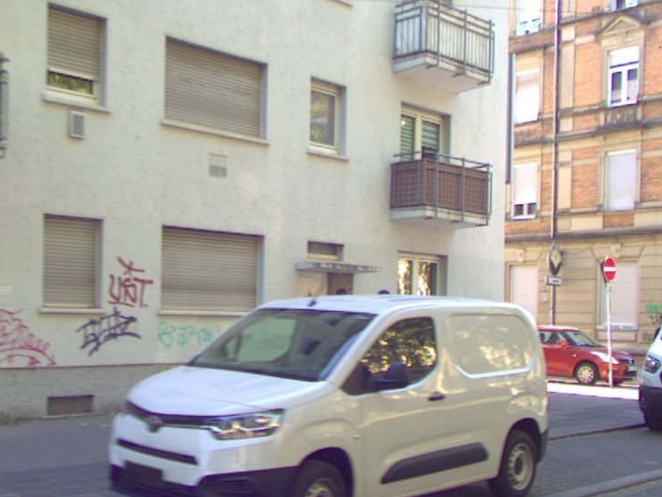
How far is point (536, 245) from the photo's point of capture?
36570 millimetres

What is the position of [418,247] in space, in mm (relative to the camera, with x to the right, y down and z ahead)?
(1647, 7, 18204)

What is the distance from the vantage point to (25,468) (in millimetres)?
7942

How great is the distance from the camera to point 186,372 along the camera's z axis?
22.2ft

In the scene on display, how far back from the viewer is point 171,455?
20.1ft

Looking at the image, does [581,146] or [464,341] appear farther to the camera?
[581,146]

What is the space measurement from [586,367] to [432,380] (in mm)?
18299

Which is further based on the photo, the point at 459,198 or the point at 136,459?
the point at 459,198

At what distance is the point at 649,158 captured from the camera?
33988 millimetres

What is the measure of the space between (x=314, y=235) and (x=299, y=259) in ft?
1.97

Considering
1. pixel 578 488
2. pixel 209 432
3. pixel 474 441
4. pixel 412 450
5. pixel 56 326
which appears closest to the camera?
pixel 209 432

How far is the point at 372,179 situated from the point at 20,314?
7.71m

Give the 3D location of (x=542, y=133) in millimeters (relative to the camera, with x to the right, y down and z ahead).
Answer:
(7848, -4142, 36677)

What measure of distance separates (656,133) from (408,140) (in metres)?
18.4

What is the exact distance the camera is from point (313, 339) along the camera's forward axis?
28.2 feet

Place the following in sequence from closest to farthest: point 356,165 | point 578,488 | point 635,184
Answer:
1. point 578,488
2. point 356,165
3. point 635,184

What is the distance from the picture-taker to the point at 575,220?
35.5 metres

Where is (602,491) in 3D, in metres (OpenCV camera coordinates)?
(2.56, 2.26, 9.00)

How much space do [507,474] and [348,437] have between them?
2344 mm

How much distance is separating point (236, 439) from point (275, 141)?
9538mm

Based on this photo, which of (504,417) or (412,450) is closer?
(412,450)

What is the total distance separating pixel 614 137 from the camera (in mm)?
34792

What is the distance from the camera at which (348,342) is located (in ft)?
21.8
